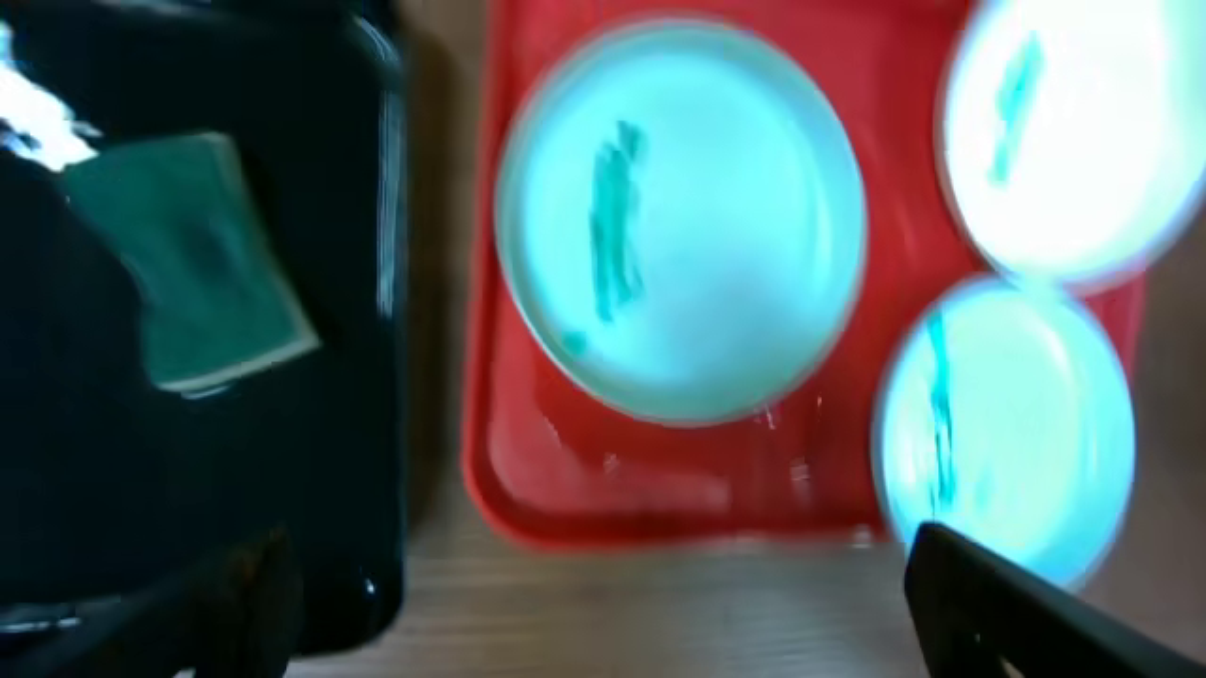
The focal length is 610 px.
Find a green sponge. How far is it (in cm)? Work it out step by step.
Pixel: (191, 266)
Edges: (139, 143), (240, 378)
Span in the image = √((240 − 139)² + (378 − 143)²) = 256 px
True span ≈ 9.1 cm
Distance = focal length × true span / span in the image = 610 × 9.1 / 256 = 21.7 cm
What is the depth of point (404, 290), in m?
0.275
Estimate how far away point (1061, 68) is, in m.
0.342
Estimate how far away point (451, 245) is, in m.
0.278
